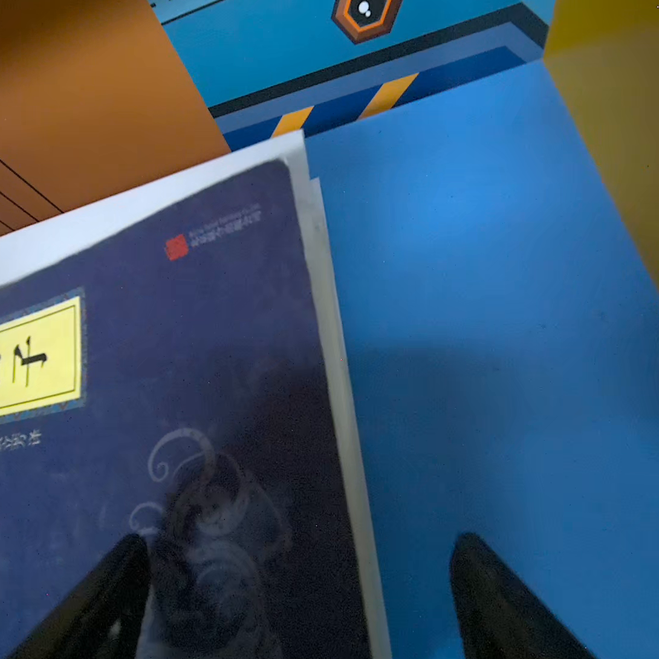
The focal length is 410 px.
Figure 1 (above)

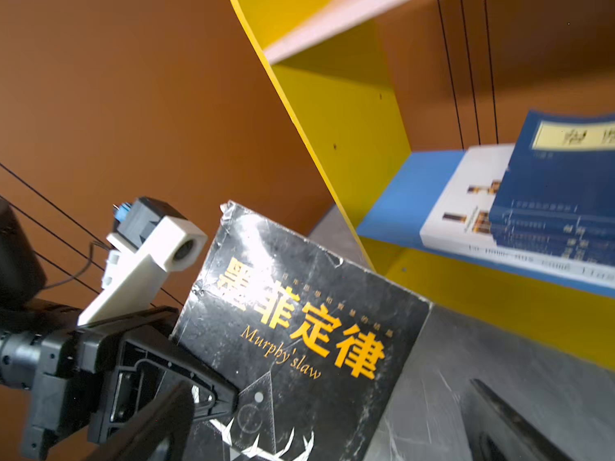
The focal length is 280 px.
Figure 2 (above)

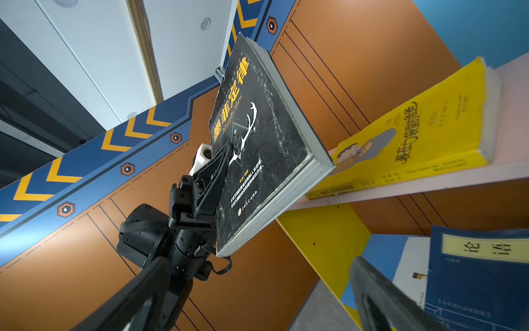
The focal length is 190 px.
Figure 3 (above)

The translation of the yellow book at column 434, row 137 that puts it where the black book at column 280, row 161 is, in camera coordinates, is 14.6 centimetres to the left, 2.1 centimetres down and 3.6 centimetres back.
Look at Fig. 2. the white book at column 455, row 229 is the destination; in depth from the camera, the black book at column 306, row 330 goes farther
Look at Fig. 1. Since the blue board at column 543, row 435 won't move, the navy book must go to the right in the image to meet it.
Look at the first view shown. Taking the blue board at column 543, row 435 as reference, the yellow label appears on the left side in the photo.
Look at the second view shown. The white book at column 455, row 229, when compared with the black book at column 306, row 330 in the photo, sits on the right.
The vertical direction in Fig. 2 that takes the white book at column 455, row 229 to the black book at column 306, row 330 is down.
